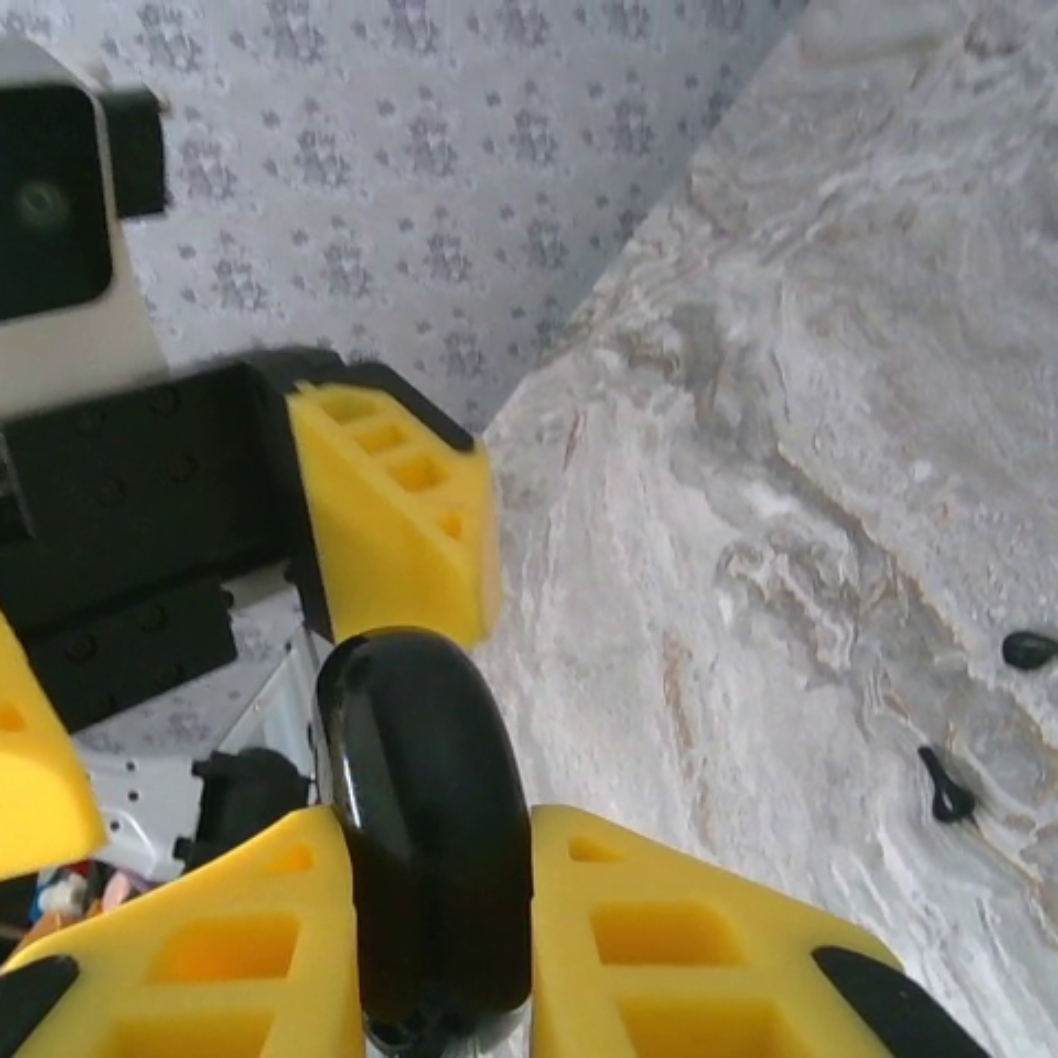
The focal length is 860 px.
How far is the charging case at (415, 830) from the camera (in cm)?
8.5
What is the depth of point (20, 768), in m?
0.094
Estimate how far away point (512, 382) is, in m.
0.780
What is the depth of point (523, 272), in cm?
73.1
